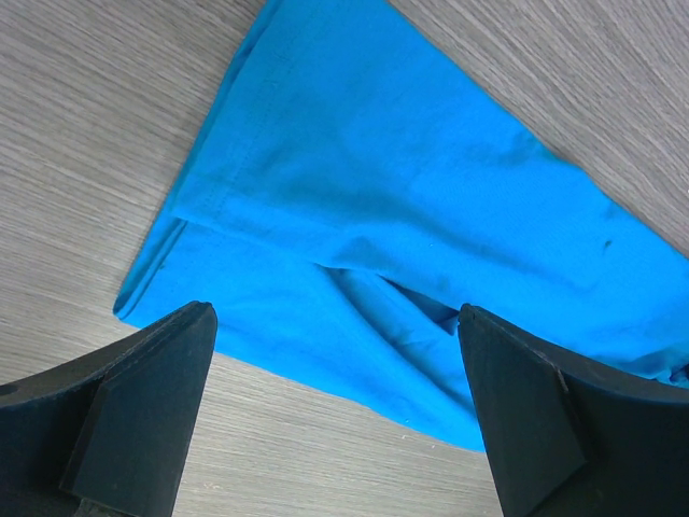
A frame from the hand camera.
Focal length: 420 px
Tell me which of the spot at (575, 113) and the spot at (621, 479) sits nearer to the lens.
The spot at (621, 479).

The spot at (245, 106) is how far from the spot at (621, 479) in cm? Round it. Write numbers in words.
Eighteen centimetres.

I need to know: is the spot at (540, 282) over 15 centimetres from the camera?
Yes.

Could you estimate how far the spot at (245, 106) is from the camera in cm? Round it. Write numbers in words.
Eighteen centimetres.

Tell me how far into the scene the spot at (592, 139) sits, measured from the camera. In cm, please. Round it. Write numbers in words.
Twenty-four centimetres.

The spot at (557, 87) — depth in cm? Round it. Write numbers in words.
Twenty-two centimetres.

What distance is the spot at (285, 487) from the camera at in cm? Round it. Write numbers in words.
Thirty-three centimetres.

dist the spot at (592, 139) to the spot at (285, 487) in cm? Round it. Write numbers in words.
Thirty-two centimetres.

